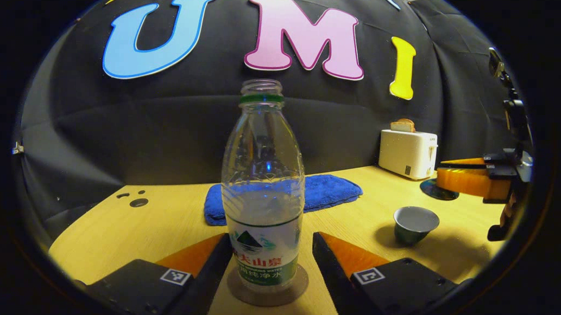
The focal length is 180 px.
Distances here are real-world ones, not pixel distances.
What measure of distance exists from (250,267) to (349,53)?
21.60 inches

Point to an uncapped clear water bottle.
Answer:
[263,196]

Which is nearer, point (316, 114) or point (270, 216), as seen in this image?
point (270, 216)

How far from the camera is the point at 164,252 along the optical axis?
7.12 inches

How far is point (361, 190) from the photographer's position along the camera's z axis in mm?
364

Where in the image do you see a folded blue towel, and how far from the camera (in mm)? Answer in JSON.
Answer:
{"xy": [324, 191], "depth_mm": 363}

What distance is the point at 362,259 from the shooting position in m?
0.091

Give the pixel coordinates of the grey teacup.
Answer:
(416, 223)

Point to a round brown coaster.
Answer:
(294, 289)

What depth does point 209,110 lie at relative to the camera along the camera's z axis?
0.349 metres

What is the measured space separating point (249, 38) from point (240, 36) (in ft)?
0.073

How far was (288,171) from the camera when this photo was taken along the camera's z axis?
10.8 cm

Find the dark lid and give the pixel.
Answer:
[435,190]

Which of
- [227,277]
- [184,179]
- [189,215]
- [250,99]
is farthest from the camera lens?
[184,179]

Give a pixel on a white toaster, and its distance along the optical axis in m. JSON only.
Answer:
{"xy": [407, 153], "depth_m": 0.436}

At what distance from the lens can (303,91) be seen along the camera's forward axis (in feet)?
1.292

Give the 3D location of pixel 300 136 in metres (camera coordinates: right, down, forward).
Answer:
(0.049, -0.059, 0.437)

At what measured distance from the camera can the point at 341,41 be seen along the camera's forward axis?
0.357 meters

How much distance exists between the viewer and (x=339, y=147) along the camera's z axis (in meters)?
0.489

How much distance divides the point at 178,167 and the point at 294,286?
385mm

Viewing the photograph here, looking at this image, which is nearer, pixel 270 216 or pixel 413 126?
pixel 270 216

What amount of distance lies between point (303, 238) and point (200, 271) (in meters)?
0.198

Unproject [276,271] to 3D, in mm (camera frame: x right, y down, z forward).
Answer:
(-2, 109, 119)
